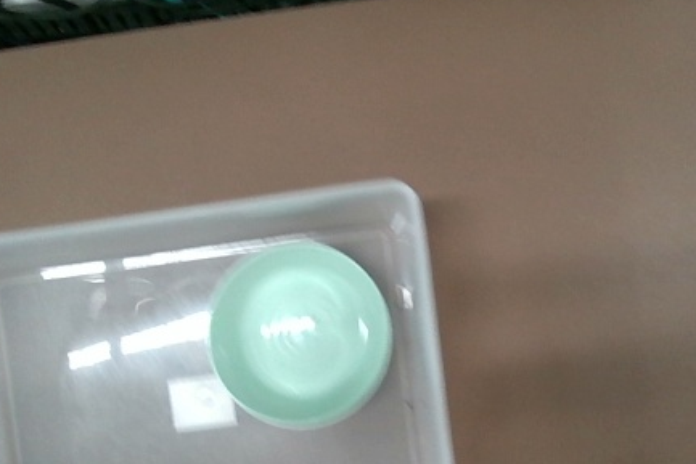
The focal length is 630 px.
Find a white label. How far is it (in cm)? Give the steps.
Position in the image: (201, 402)
Endpoints: (170, 407), (232, 398)
Apparent size = sqrt((232 - 170)**2 + (407 - 398)**2) = 63 px
True size ~ 4.5 cm
Depth = focal length * true size / apparent size = 630 * 4.5 / 63 = 45.0 cm
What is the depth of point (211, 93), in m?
0.443
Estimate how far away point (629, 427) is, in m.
0.442
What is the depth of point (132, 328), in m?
0.443
